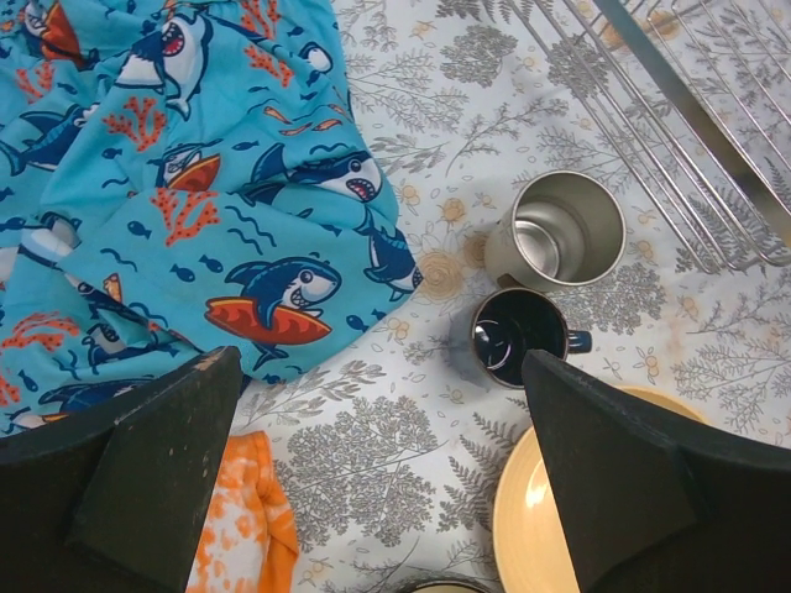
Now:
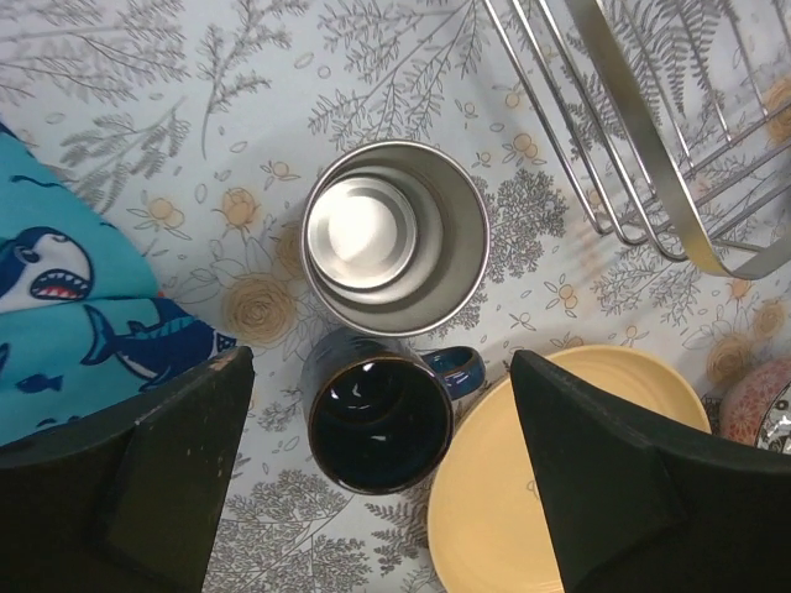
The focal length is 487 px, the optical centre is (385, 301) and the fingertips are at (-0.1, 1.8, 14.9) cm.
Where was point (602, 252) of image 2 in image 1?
[685, 345]
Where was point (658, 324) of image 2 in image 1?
[722, 423]
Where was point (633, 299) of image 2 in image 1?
[704, 392]
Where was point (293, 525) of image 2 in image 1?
[390, 445]
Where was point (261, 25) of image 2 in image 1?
[505, 124]
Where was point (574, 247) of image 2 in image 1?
[664, 331]
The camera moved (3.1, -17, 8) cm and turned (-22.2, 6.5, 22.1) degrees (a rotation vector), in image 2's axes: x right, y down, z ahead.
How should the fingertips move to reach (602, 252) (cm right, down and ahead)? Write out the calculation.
Same point in image 1: (685, 345)
Lens distortion: small
Corrected for the turn = (685, 345) rotated by (22.2, -6.5, -22.1) degrees = (593, 48)
Shift in y = 48 - 252 = -204 px
Pixels from centre = 48 - 301 = -253 px
Depth = (focal length × move down - pixels from centre × move ahead) / shift = (487 × (-17) - (-253) × 8) / (-204) = (-8279 - (-2024)) / (-204) = -6255 / (-204) = 30.7 cm
Right of the camera = (x - centre x) × depth / focal length = (602 - 385) × 30.7 / 487 = 13.7 cm
Down from the camera = (y - centre y) × depth / focal length = (252 - 301) × 30.7 / 487 = -3.1 cm
From the fingertips = (right, down, depth) - fingertips = (13.7, -3.1, 30.7) - (-0.1, 1.8, 14.9) = (13.8, -4.9, 15.8) cm
Between the fingers? no
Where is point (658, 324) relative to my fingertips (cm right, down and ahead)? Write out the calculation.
Same point in image 1: (722, 423)
Lens distortion: small
Corrected for the turn = (722, 423) rotated by (22.2, -6.5, -22.1) degrees = (639, 114)
Shift in y = 114 - 324 = -210 px
Pixels from centre = 114 - 301 = -187 px
Depth = (focal length × move down - pixels from centre × move ahead) / shift = (487 × (-17) - (-187) × 8) / (-210) = (-8279 - (-1496)) / (-210) = -6783 / (-210) = 32.3 cm
Right of the camera ≈ 18.3 cm
Down from the camera ≈ 1.6 cm
From the fingertips = (right, down, depth) - fingertips = (18.3, 1.6, 32.3) - (-0.1, 1.8, 14.9) = (18.4, -0.2, 17.4) cm
Between the fingers? no
